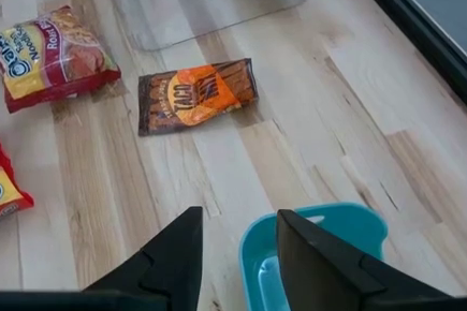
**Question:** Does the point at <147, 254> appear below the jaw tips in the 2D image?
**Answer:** yes

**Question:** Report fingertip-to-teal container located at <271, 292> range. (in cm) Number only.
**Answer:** 18.7

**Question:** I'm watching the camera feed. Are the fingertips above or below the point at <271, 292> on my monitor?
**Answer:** above

